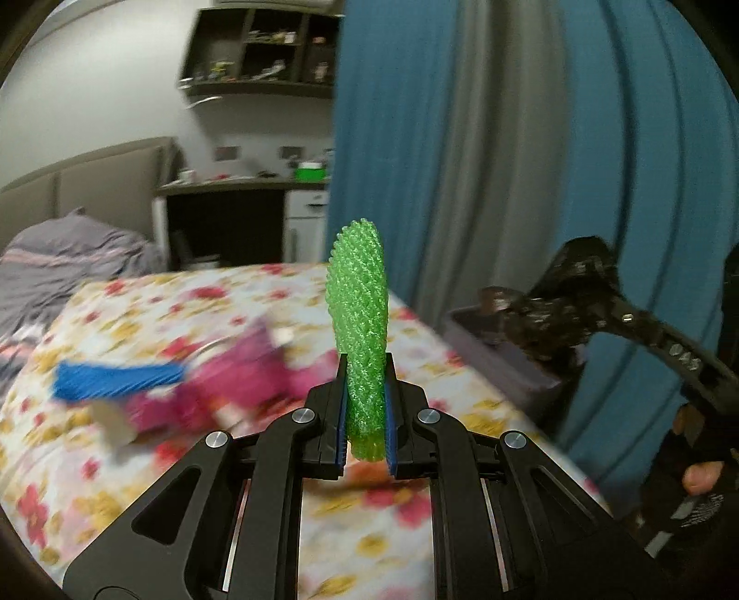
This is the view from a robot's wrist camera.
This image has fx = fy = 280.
Please compute the straight-line distance between the point at <312, 58> and the point at <230, 276>. (in cm) No need to be exact. Leave out the unit.
157

Need to know the nearer one: the point at <312, 58> or the point at <230, 276>.
point at <230, 276>

Tell me the distance from the viewpoint to the point at <273, 70>. (in cm) No need to be exact. Leave out the unit.
123

